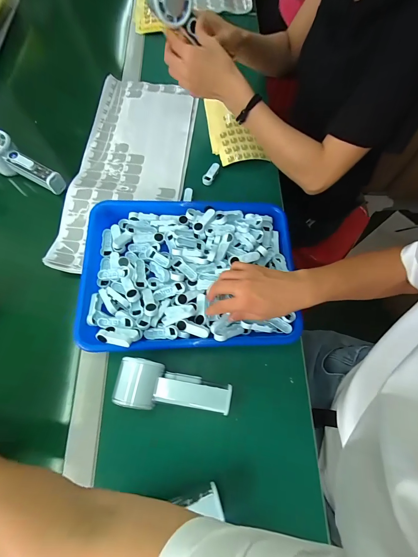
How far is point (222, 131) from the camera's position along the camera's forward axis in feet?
1.836

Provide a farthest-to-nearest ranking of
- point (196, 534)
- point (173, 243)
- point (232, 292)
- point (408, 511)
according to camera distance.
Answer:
point (173, 243) > point (232, 292) > point (196, 534) > point (408, 511)

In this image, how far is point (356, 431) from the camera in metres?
0.319

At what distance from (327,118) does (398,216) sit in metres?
0.993

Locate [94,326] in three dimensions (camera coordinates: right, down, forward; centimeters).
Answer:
(-16.6, 7.1, 39.1)

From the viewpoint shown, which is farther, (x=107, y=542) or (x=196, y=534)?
(x=107, y=542)

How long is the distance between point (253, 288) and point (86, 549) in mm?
275

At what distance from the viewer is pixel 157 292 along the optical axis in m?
0.407

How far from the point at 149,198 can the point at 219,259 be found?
0.613 feet

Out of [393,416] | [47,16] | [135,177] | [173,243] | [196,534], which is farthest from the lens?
[47,16]

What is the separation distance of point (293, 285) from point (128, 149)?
430 mm

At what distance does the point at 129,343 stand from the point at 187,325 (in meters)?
0.083

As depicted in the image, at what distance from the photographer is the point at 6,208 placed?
68.4cm

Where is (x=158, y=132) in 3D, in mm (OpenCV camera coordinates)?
(-102, -300, 564)

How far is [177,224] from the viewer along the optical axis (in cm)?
45.4

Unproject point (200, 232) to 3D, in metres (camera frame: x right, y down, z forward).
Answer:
(-0.013, -0.077, 0.449)

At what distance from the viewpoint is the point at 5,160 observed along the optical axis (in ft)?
1.631

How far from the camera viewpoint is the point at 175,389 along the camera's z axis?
0.350 m

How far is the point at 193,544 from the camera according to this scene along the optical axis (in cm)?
15.2

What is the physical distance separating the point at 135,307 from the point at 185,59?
37.4 cm

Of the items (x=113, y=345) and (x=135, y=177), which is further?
(x=135, y=177)

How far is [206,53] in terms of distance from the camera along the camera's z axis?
388 mm

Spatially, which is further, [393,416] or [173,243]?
[173,243]
